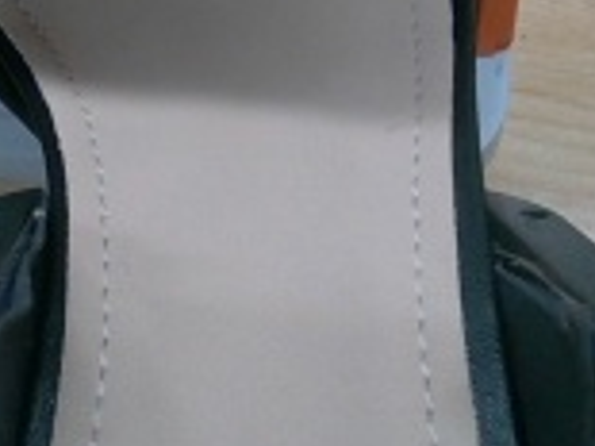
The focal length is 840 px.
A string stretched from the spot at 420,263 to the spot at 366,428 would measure 1.8 cm.
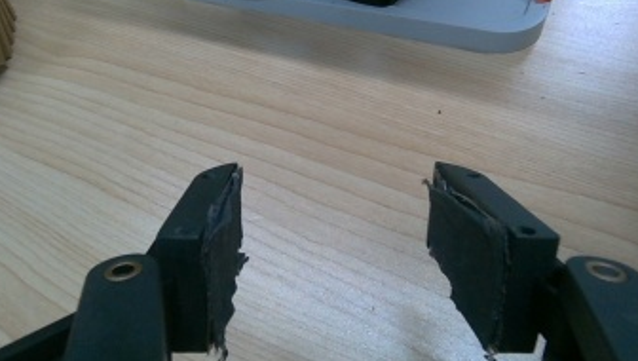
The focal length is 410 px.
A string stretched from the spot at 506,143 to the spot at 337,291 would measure 9.6 cm.
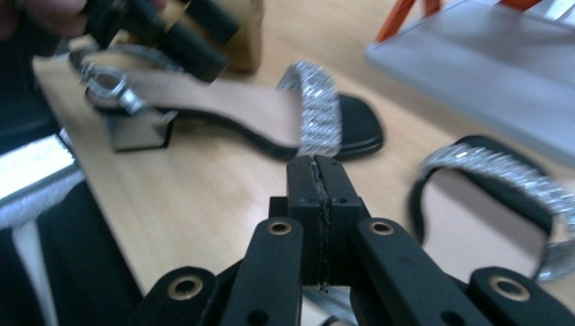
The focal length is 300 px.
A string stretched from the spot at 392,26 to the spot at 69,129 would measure 36.6 cm.
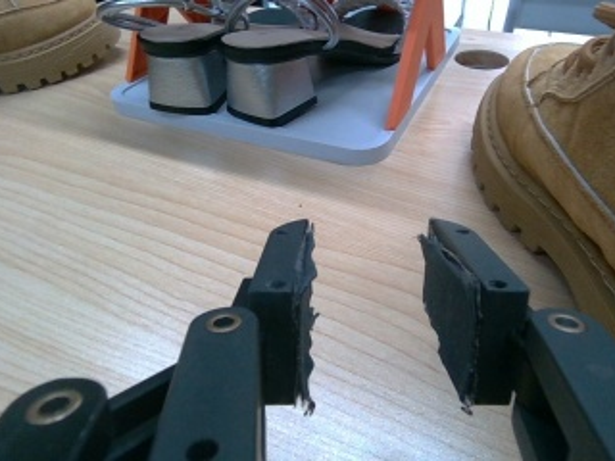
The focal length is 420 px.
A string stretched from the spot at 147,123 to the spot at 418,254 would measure 23.8 cm.
